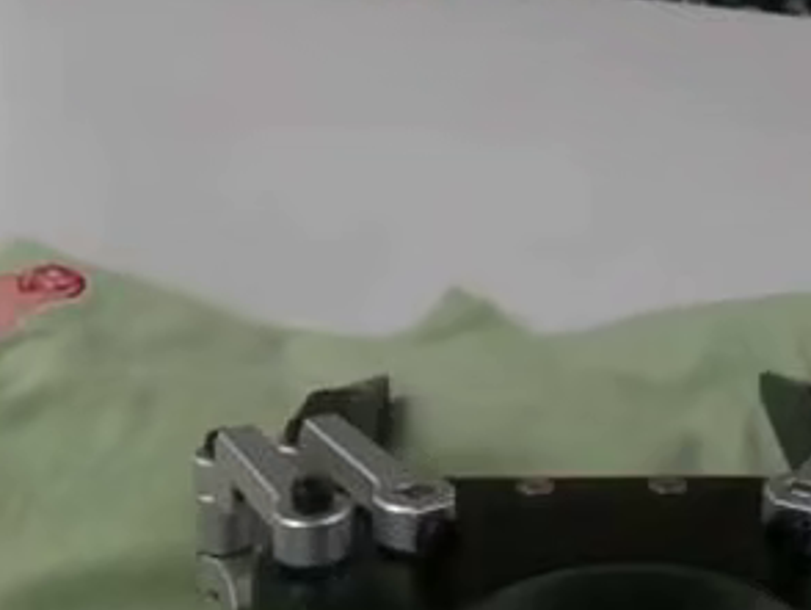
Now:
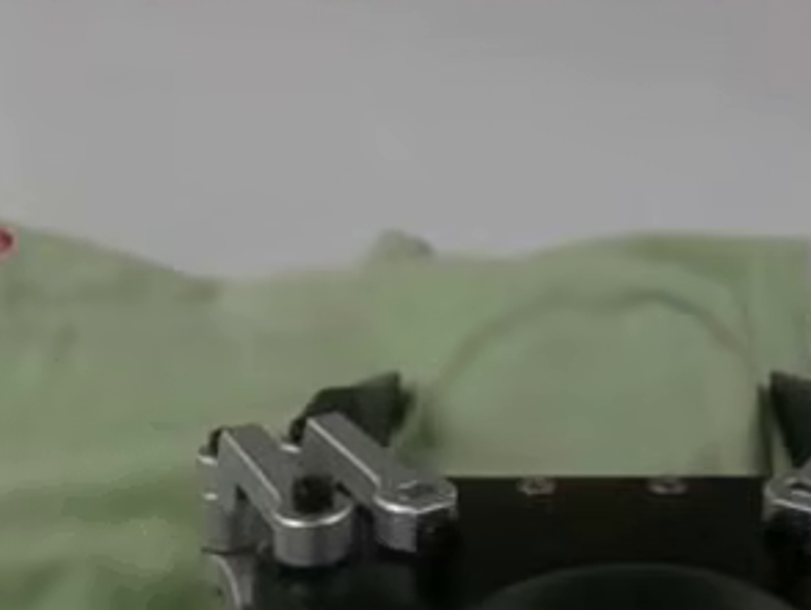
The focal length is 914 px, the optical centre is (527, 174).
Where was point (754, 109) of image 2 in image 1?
[804, 164]
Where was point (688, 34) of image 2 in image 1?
[736, 80]
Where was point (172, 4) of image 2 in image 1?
[226, 25]
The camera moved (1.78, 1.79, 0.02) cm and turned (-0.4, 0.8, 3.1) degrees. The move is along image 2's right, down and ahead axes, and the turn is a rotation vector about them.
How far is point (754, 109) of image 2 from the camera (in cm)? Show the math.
Match in image 1: (804, 164)
Lens distortion: small
With the camera's turn undone = (804, 164) rotated by (0.4, -0.8, -3.1) degrees = (789, 143)
Disparity in x = 789 − 754 = 35 px
Pixels from centre = 789 − 527 = 262 px
Depth = (focal length × move right − pixels from centre × move ahead) ÷ disparity = (914 × 1.78 − 262 × 0.02) ÷ 35 = (1626.92 − 5.24) ÷ 35 = 1621.68 ÷ 35 = 46.3 cm
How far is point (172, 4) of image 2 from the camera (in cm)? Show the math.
Match in image 1: (226, 25)
Lens distortion: small
With the camera's turn undone = (226, 25) rotated by (0.4, -0.8, -3.1) degrees = (204, 35)
Disparity in x = 204 − 172 = 32 px
Pixels from centre = 204 − 527 = -323 px
Depth = (focal length × move right − pixels from centre × move ahead) ÷ disparity = (914 × 1.78 − (-323) × 0.02) ÷ 32 = (1626.92 − (-6.46)) ÷ 32 = 1633.38 ÷ 32 = 51.0 cm
